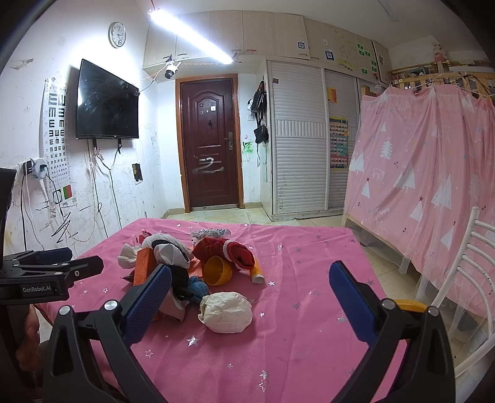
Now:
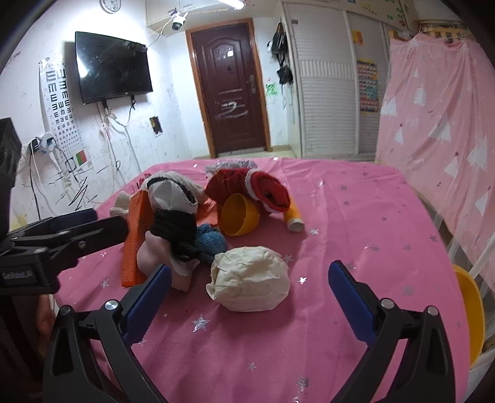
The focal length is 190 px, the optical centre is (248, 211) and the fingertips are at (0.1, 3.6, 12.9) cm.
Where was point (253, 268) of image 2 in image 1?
[228, 304]
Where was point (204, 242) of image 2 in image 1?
[194, 288]
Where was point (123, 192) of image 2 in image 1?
[127, 244]
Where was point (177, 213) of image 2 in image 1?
[177, 267]
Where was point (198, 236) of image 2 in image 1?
[190, 284]
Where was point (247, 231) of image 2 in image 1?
[223, 282]
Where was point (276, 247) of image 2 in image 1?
[243, 293]
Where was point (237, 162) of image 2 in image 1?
[215, 230]
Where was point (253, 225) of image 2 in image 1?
[228, 278]
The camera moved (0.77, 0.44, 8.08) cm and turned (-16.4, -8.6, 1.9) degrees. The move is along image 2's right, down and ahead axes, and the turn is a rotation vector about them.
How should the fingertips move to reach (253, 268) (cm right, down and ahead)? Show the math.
Same point in image 1: (228, 304)
Lens distortion: too large to triangulate
Depth by eye ≈ 11.5 cm
Right of the camera = (x − centre x) × depth ÷ focal length = (253 − 248) × 11.5 ÷ 190 = 0.3 cm
Down from the camera = (y − centre y) × depth ÷ focal length = (268 − 211) × 11.5 ÷ 190 = 3.5 cm
From the fingertips = (right, down, depth) − fingertips = (0.3, 3.5, 11.5) − (0.1, 3.6, 12.9) = (0.2, -0.1, -1.4) cm
Would closing now pinch that exact spot? yes
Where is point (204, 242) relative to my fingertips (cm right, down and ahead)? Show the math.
Same point in image 1: (194, 288)
Lens distortion: too large to triangulate
Depth by eye ≈ 15.0 cm
Right of the camera = (x − centre x) × depth ÷ focal length = (204 − 248) × 15.0 ÷ 190 = -3.5 cm
Down from the camera = (y − centre y) × depth ÷ focal length = (242 − 211) × 15.0 ÷ 190 = 2.4 cm
From the fingertips = (right, down, depth) − fingertips = (-3.5, 2.4, 15.0) − (0.1, 3.6, 12.9) = (-3.6, -1.2, 2.1) cm
Would closing now pinch that exact spot? no
